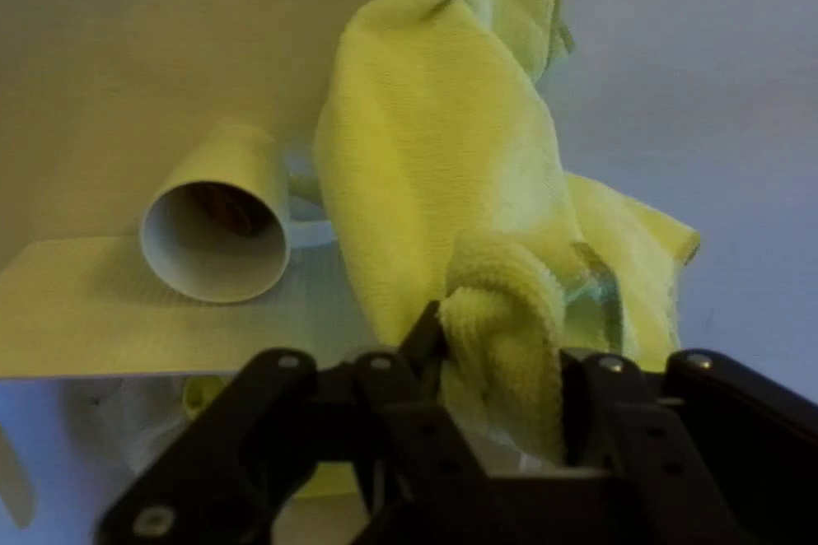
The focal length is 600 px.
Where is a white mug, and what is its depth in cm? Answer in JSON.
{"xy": [222, 266], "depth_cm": 37.1}
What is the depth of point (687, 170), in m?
0.422
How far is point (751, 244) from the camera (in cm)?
45.5
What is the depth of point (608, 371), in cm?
12.1
